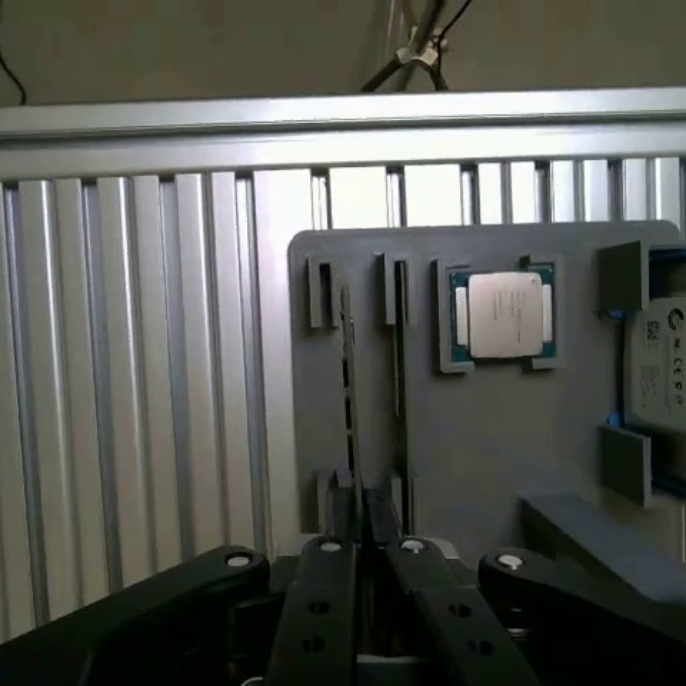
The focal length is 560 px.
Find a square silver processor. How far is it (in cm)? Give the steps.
Location: (505, 299)
Edge pixels: (506, 272), (506, 356)
Size in pixels = 356 - 272 = 84 px
Actual size: about 4.2 cm
Distance = focal length * actual size / size in pixels = 560 * 4.2 / 84 = 28.0 cm
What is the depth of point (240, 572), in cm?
9.7
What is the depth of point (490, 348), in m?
0.28
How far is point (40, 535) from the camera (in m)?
0.30
